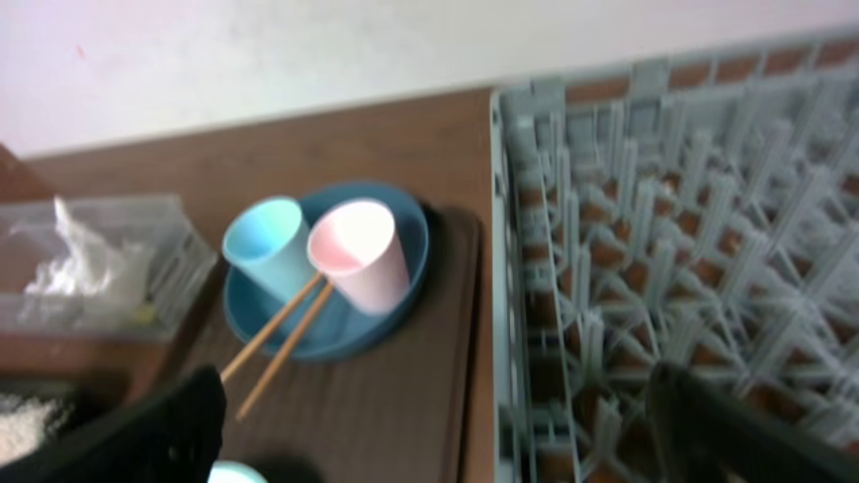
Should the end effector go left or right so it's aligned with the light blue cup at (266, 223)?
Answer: left
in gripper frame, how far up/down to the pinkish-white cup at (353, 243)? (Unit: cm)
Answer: 9.6 cm down
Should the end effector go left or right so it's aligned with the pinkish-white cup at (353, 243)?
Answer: left
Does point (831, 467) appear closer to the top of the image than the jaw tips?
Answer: no
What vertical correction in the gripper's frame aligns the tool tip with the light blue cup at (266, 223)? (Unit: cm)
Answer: 8.7 cm down
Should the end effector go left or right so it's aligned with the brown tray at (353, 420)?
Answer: left
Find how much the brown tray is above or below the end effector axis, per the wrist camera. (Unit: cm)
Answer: 20.5 cm down
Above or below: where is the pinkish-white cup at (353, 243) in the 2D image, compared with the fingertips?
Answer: above
